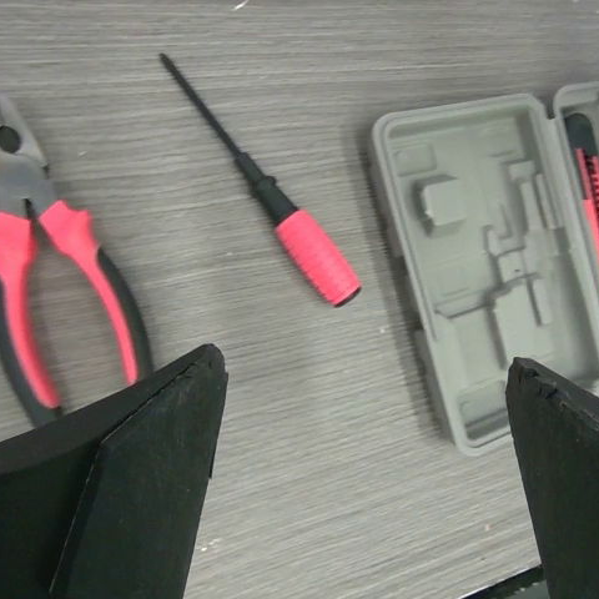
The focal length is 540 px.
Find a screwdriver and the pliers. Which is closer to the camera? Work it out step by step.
Screwdriver: pixel (312, 250), depth ≈ 28.6 cm
Pliers: pixel (25, 196), depth ≈ 24.2 cm
Depths: 24.2 < 28.6
Closer: pliers
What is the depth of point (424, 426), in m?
0.329
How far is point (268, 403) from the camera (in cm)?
29.5
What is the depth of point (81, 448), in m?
0.078
